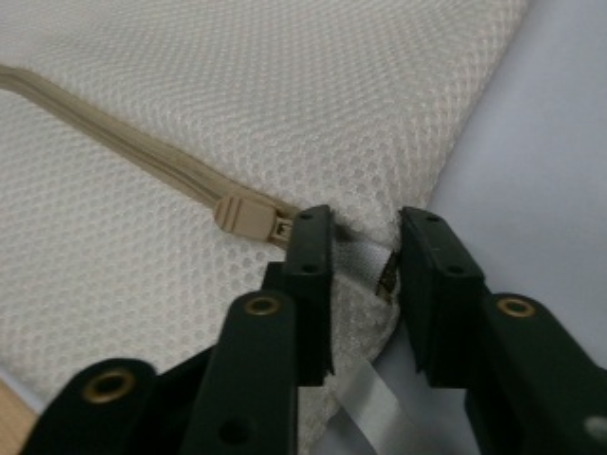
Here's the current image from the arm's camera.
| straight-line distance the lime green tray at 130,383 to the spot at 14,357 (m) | Lime green tray not found. |
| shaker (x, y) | Shaker not found. |
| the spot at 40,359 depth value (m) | 0.11 |
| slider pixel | 247,218 |
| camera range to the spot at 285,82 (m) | 0.14 |
